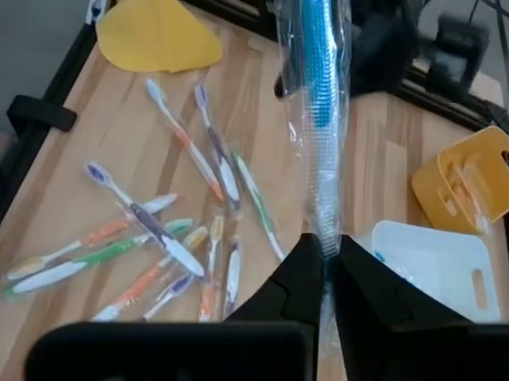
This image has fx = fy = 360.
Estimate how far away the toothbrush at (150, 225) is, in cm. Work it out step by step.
Actual size ≈ 17.4 cm
Endpoints: (88, 163), (201, 276)
Size in the image = √((201 − 88)² + (276 − 163)²) = 160 px
Distance = focal length × actual size ÷ size in the image = 360 × 17.4 ÷ 160 = 39.1 cm
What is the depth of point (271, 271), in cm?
44.9
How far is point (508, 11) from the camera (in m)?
2.958
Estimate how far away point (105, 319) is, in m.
0.355
